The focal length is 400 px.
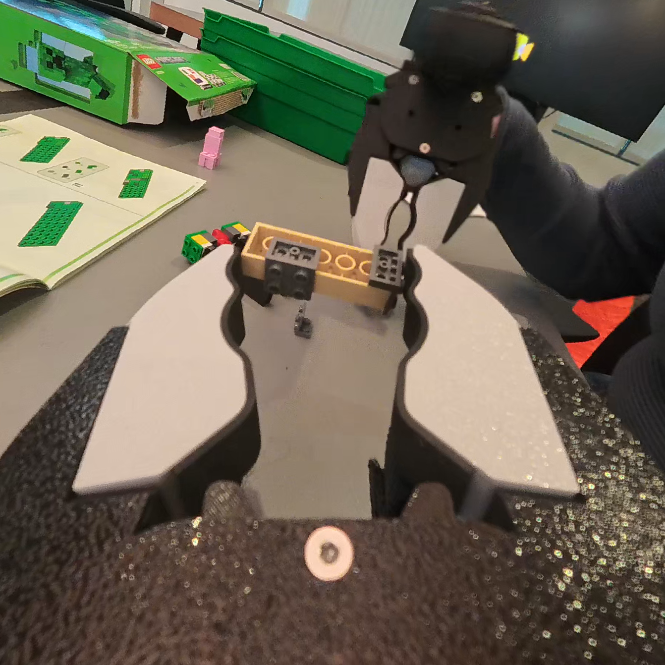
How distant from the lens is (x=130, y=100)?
39.1 centimetres

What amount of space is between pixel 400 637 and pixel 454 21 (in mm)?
198

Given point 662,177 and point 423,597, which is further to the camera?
point 662,177

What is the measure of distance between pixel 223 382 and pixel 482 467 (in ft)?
0.16

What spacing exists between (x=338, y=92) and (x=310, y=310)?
0.40 m

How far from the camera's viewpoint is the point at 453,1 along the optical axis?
2.13 meters

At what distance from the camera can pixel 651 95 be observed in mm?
2264

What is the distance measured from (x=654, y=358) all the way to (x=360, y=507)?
248 millimetres

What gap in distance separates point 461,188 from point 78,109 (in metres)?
0.43

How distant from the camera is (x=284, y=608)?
0.164ft

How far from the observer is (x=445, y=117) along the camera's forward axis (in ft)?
0.77

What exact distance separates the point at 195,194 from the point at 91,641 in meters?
0.35

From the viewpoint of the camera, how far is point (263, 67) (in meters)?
0.53

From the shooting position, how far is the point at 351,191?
258 mm

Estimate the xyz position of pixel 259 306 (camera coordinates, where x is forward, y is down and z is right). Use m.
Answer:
(0.262, -0.019, -0.049)

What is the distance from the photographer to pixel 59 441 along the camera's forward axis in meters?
0.07

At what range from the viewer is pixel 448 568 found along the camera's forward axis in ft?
0.17

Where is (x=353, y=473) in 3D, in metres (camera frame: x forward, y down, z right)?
(0.195, 0.062, 0.009)

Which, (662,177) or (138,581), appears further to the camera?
(662,177)

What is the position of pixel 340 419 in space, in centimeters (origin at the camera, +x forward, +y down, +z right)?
(21.6, 4.3, 0.4)
